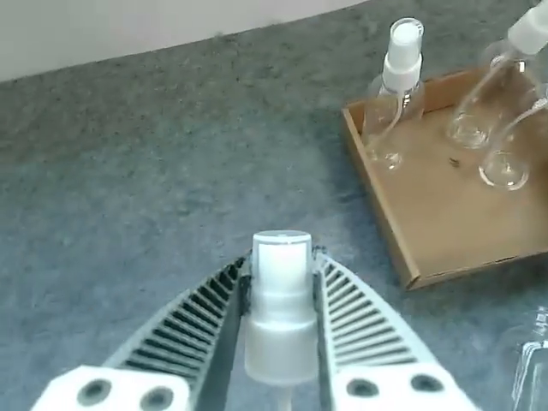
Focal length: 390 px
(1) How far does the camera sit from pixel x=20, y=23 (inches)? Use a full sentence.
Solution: Along the camera's viewing axis, pixel x=20, y=23 is 15.5 in out.
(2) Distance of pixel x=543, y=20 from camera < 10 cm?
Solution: nope
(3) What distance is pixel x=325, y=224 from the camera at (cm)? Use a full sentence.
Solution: Seen from the camera, pixel x=325, y=224 lies at a depth of 32.6 cm.
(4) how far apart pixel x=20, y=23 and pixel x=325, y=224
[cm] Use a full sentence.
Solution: A straight line from pixel x=20, y=23 to pixel x=325, y=224 would be 37.1 cm long.
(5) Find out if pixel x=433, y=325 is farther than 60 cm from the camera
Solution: nope
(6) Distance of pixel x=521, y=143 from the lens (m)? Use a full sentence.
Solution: Measured from the camera, pixel x=521, y=143 is 0.329 m away.
